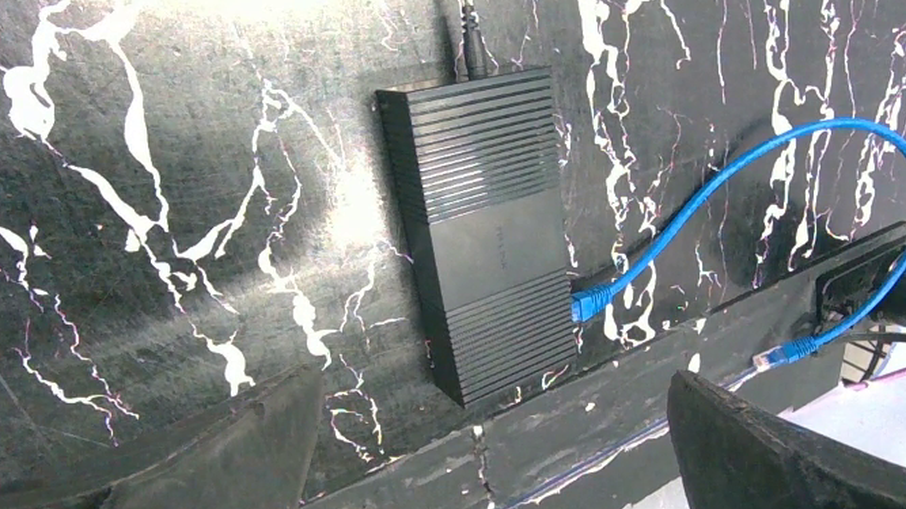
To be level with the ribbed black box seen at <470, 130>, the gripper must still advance 4.6 in.
